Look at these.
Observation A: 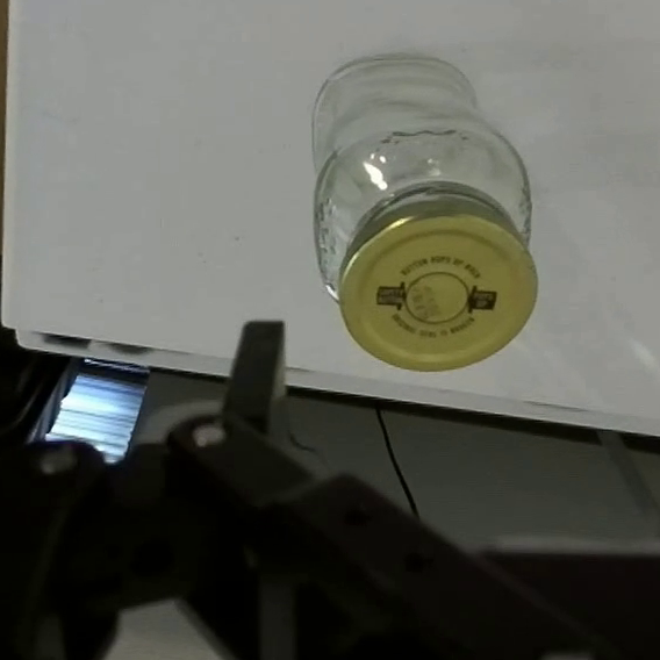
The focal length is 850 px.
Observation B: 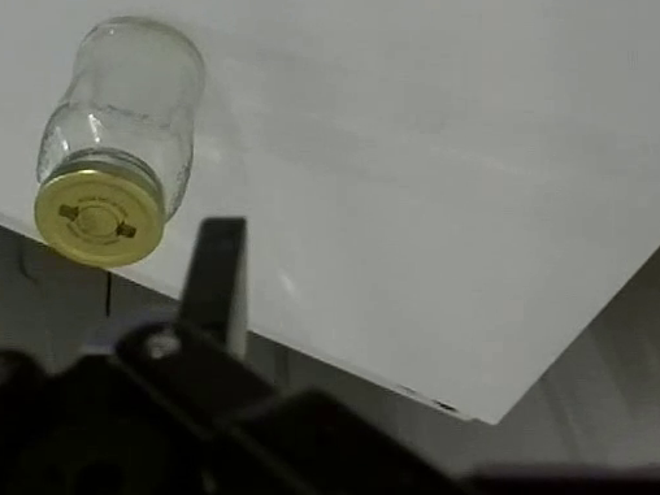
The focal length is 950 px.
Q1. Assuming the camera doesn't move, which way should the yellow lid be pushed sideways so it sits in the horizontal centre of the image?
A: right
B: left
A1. A

